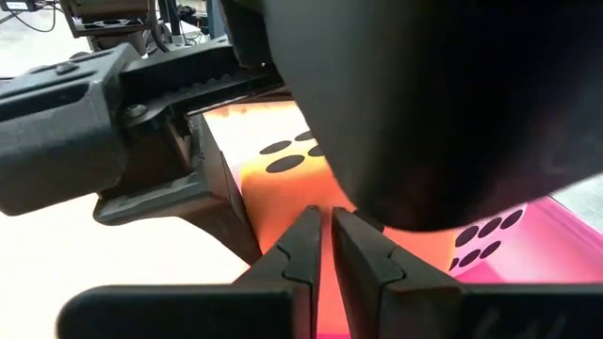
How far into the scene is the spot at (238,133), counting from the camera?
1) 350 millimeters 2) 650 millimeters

1)

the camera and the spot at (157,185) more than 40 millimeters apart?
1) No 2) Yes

2)

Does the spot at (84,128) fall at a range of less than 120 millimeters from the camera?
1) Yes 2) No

1)

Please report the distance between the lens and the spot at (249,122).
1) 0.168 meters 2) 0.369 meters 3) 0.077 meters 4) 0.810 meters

2)

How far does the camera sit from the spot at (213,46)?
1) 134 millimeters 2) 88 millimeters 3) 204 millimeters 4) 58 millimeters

2)

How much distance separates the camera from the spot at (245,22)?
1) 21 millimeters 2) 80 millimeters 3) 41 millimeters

2)

